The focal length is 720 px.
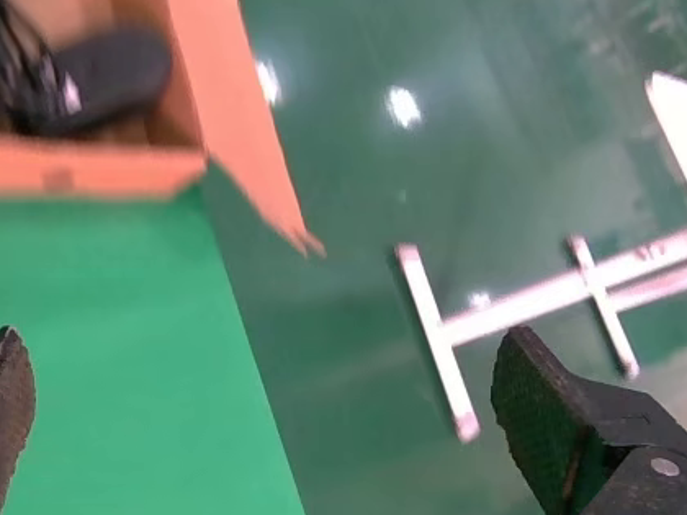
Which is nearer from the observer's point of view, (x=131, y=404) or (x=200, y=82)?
(x=131, y=404)

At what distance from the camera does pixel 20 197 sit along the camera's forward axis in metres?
0.395

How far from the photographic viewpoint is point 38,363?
36.6 centimetres

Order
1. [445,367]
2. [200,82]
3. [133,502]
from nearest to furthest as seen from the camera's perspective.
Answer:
1. [133,502]
2. [200,82]
3. [445,367]

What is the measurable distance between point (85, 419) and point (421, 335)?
4.756ft

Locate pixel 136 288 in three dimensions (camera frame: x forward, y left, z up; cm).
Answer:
(43.0, 12.9, -1.9)

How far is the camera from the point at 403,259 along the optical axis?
183.7cm

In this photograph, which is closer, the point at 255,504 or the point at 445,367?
the point at 255,504

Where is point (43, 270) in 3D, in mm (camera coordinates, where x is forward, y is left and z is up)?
(389, 172, -7)

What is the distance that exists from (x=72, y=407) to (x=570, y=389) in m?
0.312

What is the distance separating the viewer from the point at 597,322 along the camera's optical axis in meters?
2.388

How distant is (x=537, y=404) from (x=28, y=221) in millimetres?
343

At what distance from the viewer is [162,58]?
0.455 meters

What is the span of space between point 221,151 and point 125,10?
11.8 centimetres

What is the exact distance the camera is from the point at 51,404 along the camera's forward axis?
36.3cm

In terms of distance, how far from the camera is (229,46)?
57.6 cm

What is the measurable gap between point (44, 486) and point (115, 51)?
0.271 metres

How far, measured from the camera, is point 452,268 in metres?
1.957

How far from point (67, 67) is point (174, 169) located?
0.296 feet

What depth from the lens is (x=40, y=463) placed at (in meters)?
0.346

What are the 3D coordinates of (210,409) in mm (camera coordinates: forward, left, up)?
(435, 83, -95)

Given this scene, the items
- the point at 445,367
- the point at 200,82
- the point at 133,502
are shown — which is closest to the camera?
the point at 133,502

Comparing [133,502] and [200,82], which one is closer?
[133,502]
